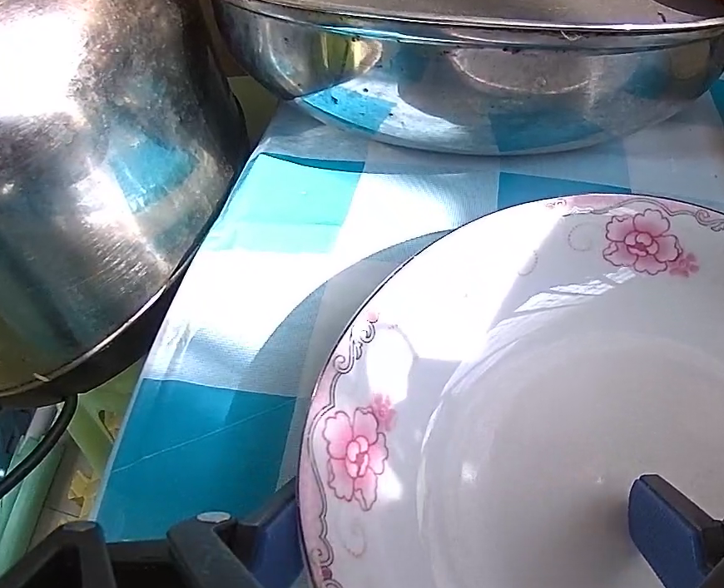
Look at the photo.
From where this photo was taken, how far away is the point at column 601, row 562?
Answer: About 13.7 centimeters.
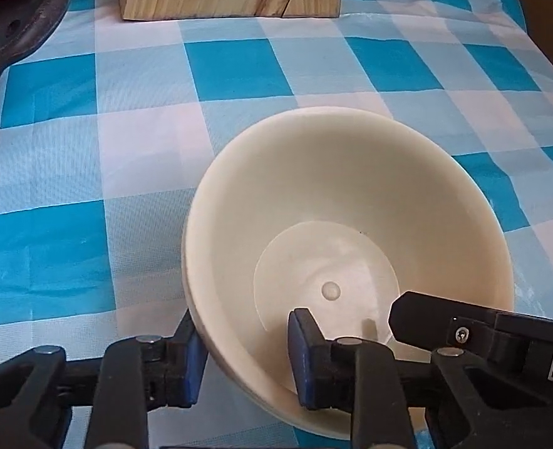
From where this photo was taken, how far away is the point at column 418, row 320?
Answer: About 12.8 centimeters.
